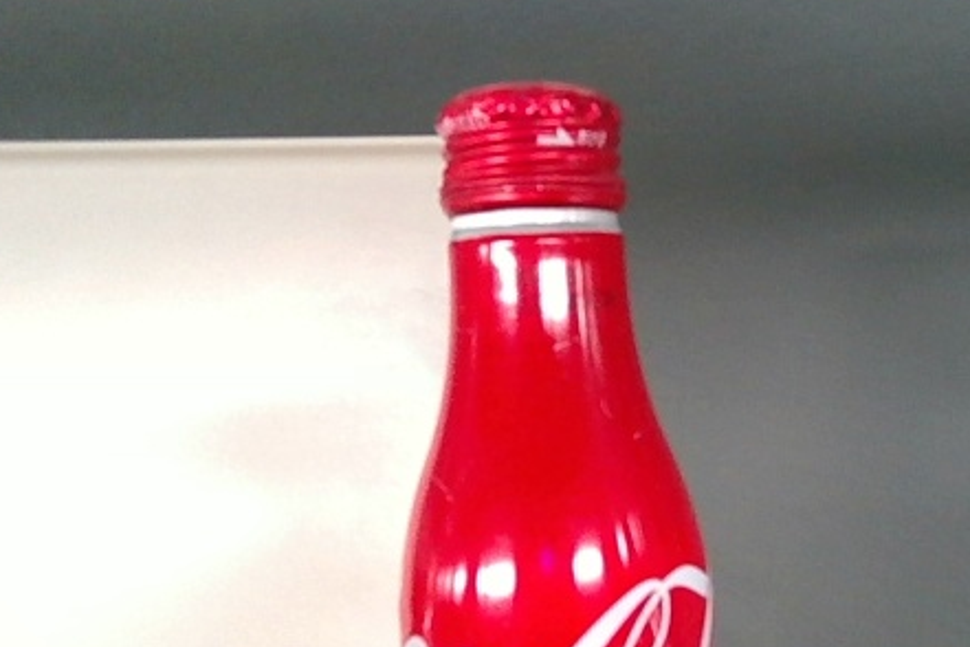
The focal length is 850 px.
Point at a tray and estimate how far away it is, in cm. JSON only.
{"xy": [141, 450], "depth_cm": 36.1}
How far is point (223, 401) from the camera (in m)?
0.36
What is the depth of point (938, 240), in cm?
33.5
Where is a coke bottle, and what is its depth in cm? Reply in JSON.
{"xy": [553, 560], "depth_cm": 11.5}
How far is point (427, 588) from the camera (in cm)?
12.3
